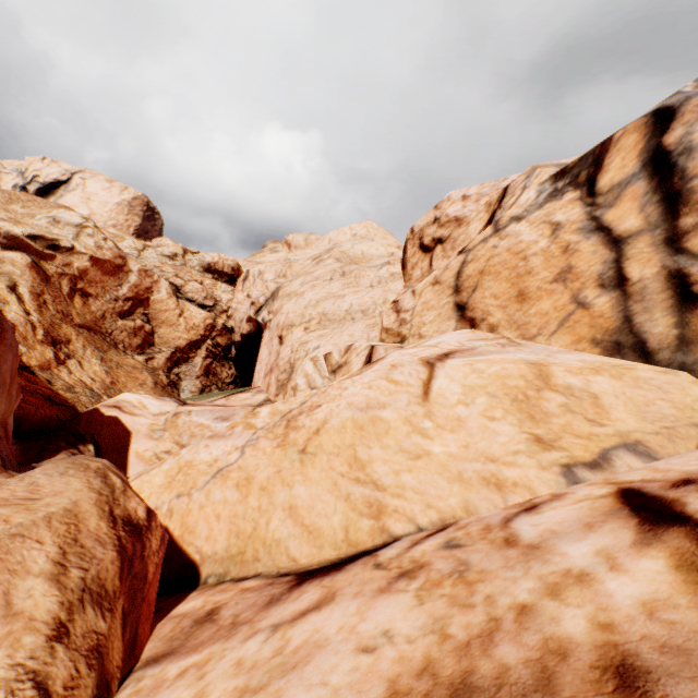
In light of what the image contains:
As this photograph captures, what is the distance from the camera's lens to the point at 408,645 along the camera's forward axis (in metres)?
2.35

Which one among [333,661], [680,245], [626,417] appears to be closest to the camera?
[333,661]

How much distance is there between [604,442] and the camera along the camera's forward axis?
5512 mm

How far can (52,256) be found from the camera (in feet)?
52.5

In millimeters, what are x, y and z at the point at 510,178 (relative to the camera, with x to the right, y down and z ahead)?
(6569, -6923, 14156)

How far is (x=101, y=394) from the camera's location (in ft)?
52.4

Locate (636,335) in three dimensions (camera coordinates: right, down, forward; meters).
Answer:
(5.61, -0.27, 6.82)

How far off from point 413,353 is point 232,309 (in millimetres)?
19412

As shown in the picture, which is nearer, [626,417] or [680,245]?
[626,417]

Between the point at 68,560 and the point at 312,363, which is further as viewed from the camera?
the point at 312,363

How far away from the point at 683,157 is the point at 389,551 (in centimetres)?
939

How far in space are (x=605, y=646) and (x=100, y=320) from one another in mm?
21801

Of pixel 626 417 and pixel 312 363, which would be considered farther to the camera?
pixel 312 363

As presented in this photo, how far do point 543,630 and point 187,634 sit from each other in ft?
12.5

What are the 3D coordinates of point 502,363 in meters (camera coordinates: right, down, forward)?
(3.21, 0.31, 7.31)

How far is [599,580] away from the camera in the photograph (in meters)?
2.29

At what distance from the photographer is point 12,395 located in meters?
6.05

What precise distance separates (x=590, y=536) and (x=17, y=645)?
460 centimetres

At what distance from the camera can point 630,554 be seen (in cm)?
243

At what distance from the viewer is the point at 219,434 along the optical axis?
912 cm

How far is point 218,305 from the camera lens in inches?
985

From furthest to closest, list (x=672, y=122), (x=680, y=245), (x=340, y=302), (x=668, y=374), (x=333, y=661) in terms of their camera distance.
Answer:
1. (x=340, y=302)
2. (x=672, y=122)
3. (x=680, y=245)
4. (x=668, y=374)
5. (x=333, y=661)

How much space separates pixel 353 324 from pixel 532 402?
9189mm
